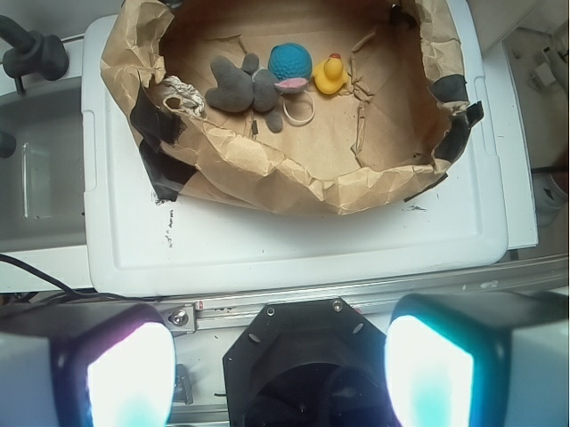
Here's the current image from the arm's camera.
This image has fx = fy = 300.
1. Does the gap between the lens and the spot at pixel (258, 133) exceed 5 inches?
Yes
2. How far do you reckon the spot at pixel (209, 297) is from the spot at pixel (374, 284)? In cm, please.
16.5 centimeters
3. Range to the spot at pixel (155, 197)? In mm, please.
292 millimeters
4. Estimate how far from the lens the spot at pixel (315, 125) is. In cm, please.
28.8 centimeters
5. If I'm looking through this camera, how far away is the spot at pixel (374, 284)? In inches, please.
11.5 inches
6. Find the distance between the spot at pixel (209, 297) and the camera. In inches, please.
11.5 inches
